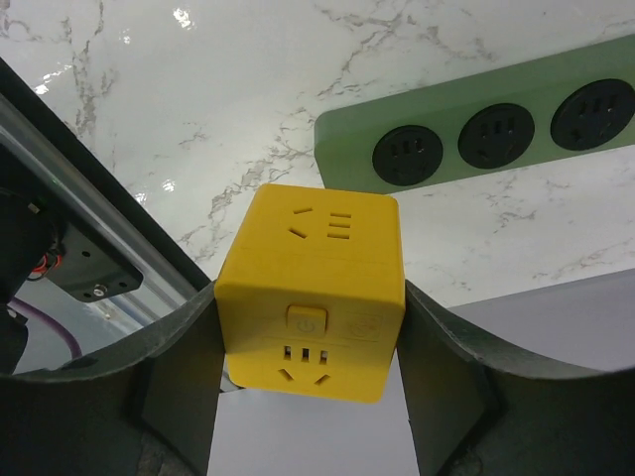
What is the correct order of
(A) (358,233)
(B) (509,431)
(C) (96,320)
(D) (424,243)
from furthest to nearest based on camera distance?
(C) (96,320)
(D) (424,243)
(A) (358,233)
(B) (509,431)

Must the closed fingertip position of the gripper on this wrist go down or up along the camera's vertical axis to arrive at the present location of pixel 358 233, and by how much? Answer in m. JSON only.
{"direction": "up", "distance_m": 0.023}

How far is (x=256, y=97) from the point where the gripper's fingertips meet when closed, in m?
0.12

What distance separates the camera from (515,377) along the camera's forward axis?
0.199 feet

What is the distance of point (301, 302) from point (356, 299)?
0.02m

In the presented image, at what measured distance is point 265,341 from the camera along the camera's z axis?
0.13 m

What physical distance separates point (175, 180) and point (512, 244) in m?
0.25

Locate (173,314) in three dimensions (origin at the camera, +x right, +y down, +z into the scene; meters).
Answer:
(-0.041, 0.022, 0.110)

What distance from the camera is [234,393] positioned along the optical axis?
1.560 ft

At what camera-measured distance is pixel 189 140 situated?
0.776 feet

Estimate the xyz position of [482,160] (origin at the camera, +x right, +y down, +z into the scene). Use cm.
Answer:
(8.8, -4.2, 20.4)

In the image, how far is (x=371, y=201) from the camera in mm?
151

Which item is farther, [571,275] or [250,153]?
[571,275]

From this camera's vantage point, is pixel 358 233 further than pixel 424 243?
No

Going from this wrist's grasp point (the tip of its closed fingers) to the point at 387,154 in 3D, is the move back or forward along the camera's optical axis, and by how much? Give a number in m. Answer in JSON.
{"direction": "forward", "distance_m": 0.055}

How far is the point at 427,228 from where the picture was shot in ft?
0.92

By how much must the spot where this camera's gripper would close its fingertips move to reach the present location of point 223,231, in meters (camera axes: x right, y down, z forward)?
(-0.067, -0.026, 0.140)

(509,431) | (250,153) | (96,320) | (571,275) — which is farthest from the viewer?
(96,320)

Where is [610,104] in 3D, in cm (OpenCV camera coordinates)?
(14.0, -6.4, 18.3)

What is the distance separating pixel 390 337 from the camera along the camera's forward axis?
0.12 metres

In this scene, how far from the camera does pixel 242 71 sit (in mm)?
206

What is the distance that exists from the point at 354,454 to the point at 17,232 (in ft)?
1.09

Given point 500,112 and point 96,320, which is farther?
point 96,320

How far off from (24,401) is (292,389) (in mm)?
108

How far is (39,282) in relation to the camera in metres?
0.34

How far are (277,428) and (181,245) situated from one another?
24.1cm

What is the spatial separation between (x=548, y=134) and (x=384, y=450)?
0.991 feet
